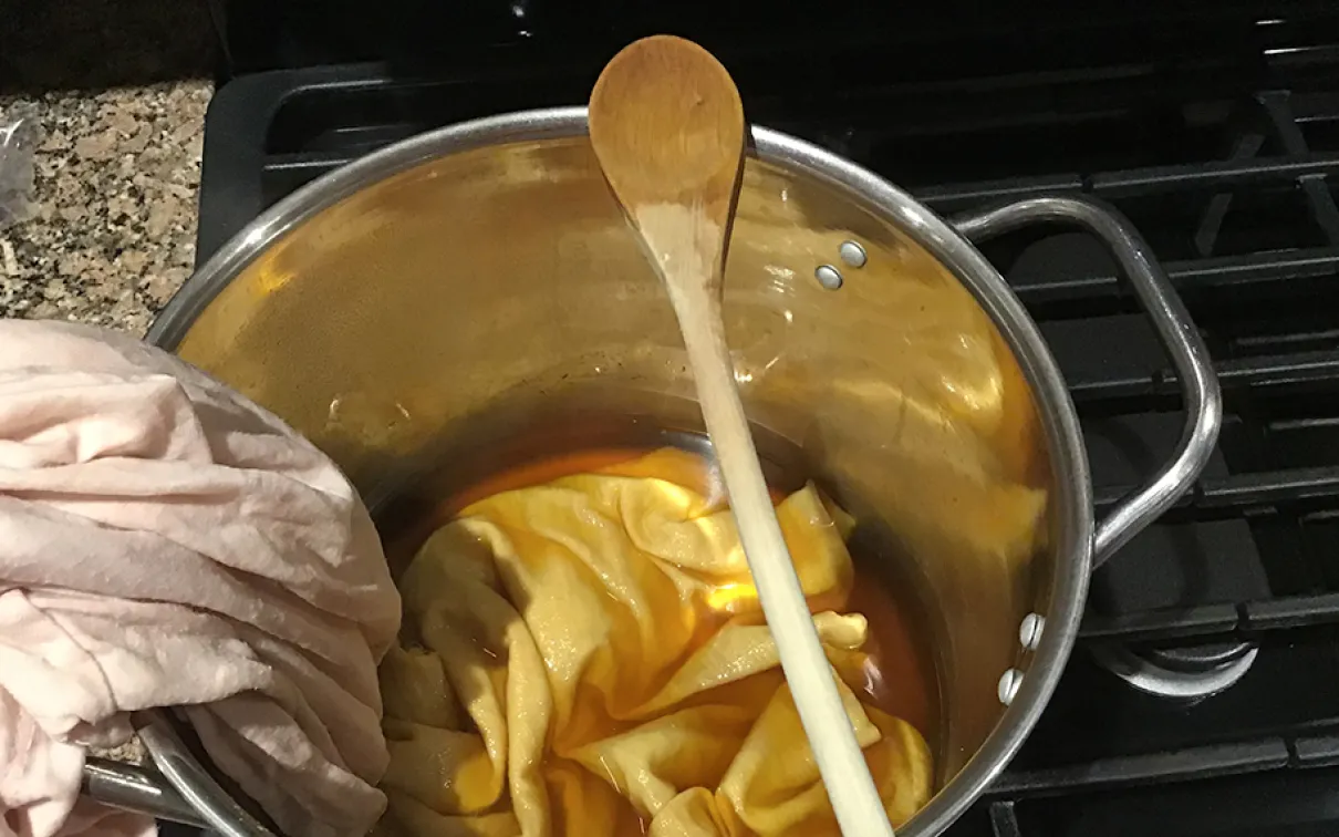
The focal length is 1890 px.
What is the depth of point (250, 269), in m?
0.561
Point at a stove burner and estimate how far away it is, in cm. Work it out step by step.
Location: (1179, 667)
Opposite edges: (1098, 663), (1249, 669)
Apparent size = √((1249 - 1098)² + (669 - 663)²) = 151 px
Physical size ≈ 4.7 cm
Depth = focal length × physical size / apparent size = 1890 × 4.7 / 151 = 58.8 cm
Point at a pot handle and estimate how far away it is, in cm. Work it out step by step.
Location: (1168, 332)
Opposite edges: (1066, 196), (1186, 487)
Apparent size = √((1186 - 1066)² + (487 - 196)²) = 315 px
Physical size ≈ 8.9 cm
Depth = focal length × physical size / apparent size = 1890 × 8.9 / 315 = 53.4 cm
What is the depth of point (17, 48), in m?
0.677
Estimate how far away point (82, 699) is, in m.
0.431
